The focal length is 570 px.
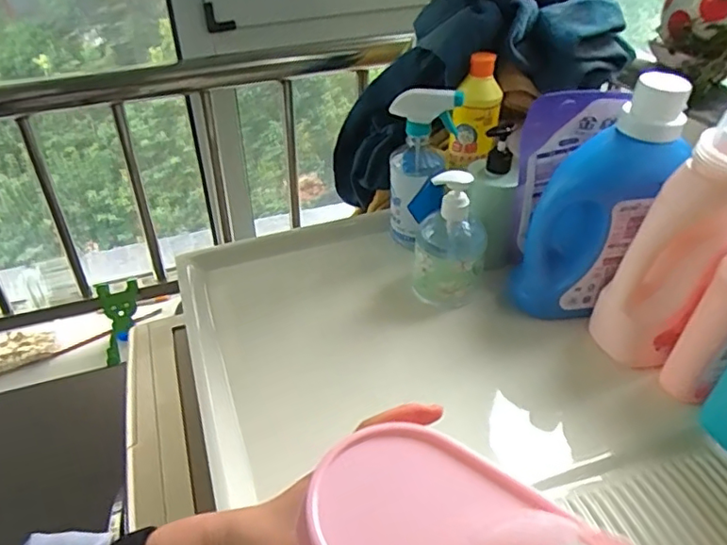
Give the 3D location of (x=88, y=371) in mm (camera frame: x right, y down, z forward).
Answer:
(-515, 184, 1054)

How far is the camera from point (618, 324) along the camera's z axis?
635 mm

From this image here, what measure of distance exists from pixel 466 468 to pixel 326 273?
1.672 feet

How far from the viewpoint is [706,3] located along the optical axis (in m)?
0.73

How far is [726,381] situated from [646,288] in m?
0.11

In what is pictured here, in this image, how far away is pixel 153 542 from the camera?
331 millimetres

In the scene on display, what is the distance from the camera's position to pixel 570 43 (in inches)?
26.86

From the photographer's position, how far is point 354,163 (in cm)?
94.4

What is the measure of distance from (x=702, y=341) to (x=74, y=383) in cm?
101.0

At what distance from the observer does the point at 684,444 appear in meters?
0.58

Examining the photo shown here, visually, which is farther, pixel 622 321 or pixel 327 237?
pixel 327 237

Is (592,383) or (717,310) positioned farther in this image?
(592,383)

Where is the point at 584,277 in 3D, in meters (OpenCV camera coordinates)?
(0.257, 0.006, 0.679)

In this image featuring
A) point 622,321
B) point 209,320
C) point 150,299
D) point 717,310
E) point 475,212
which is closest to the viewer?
point 717,310

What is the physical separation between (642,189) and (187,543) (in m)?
0.55

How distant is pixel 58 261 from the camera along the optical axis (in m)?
1.11

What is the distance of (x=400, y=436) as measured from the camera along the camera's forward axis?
317 millimetres

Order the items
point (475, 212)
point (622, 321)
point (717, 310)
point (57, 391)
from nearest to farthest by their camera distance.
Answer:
point (717, 310)
point (622, 321)
point (475, 212)
point (57, 391)

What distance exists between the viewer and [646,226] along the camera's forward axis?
58.2 centimetres

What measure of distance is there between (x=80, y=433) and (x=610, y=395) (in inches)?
38.23

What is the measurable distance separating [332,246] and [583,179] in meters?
0.37

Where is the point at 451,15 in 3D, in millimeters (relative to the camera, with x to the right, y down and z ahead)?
(114, -335, 750)

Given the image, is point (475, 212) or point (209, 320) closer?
point (475, 212)
